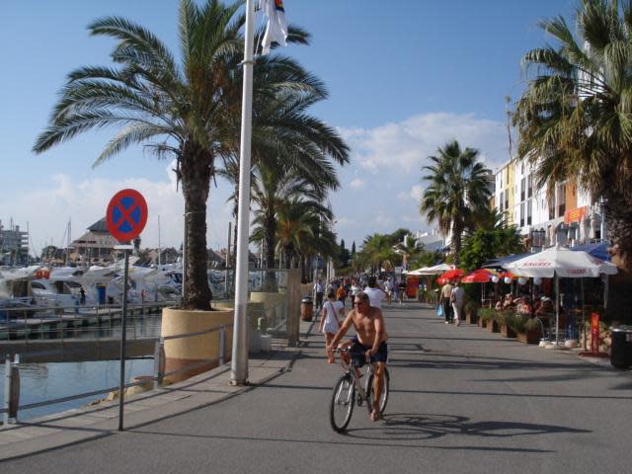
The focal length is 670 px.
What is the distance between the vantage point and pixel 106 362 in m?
22.9

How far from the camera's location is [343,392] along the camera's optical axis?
25.0ft

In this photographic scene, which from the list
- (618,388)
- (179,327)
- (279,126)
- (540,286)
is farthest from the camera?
(540,286)

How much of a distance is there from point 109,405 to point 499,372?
7.56 metres

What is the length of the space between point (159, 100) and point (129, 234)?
8436 millimetres

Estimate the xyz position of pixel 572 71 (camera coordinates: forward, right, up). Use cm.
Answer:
(1659, 638, 412)

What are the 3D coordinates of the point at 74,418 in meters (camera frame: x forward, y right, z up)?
(8.48, -3.07, -2.31)

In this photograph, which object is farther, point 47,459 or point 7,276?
point 7,276

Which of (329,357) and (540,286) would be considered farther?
(540,286)

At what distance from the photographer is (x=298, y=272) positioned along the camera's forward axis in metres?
17.7

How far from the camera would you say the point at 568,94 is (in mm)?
16125

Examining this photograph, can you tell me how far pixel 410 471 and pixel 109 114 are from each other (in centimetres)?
1234

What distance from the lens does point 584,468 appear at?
6309 millimetres

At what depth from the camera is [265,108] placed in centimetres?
1689

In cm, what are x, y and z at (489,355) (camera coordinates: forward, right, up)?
(1644, 427, -291)

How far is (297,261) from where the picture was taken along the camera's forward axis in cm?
6131

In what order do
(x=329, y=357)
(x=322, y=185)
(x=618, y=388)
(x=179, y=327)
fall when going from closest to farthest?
1. (x=329, y=357)
2. (x=618, y=388)
3. (x=179, y=327)
4. (x=322, y=185)

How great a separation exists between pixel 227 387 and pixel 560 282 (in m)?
18.9

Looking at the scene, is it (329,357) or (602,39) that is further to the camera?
(602,39)

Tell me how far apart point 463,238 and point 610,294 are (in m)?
27.7

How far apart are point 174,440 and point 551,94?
12.9 m

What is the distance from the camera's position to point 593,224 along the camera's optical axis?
3538 centimetres

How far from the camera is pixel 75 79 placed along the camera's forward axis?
14.9 m
